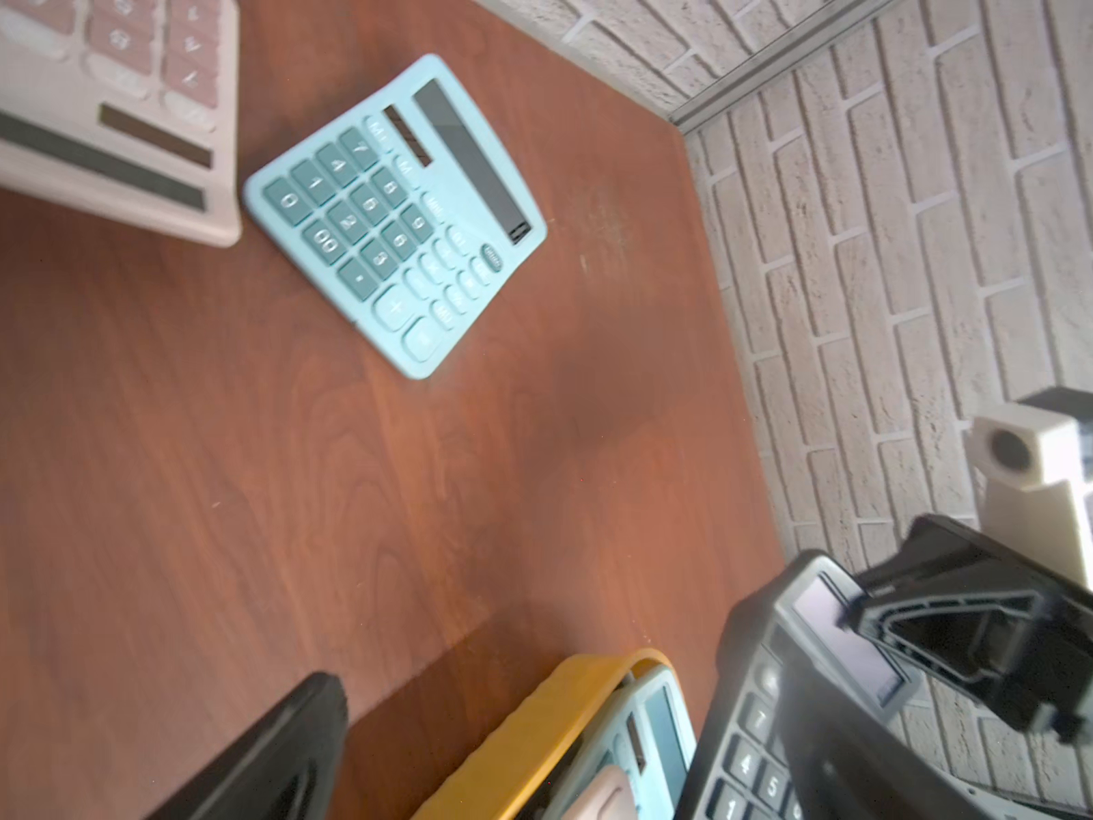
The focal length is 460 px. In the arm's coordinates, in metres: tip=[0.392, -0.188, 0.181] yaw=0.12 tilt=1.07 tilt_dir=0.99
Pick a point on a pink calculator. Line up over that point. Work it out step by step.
Pink calculator: pixel (80, 98)
Spot straight below the gripper: (273, 619)
Gap right in the picture: about -0.094 m
Gap up in the picture: about 0.172 m
Picture right, in the arm's axes = (cos(yaw), sin(yaw)) = (cos(0.12), sin(0.12)) = (0.993, 0.120)
Picture up, in the arm's axes = (-sin(yaw), cos(yaw)) = (-0.120, 0.993)
Move = gap right * picture right + gap up * picture up = -0.094 * (0.993, 0.120) + 0.172 * (-0.120, 0.993) = (-0.114, 0.160) m
Goal = tip + move = (0.392, -0.188) + (-0.114, 0.160) = (0.278, -0.028) m
Length of the move = sqrt((-0.114)^2 + 0.160^2) = 0.196 m
Already lined up (within 0.02 m)? 0.196 >= 0.02, so no
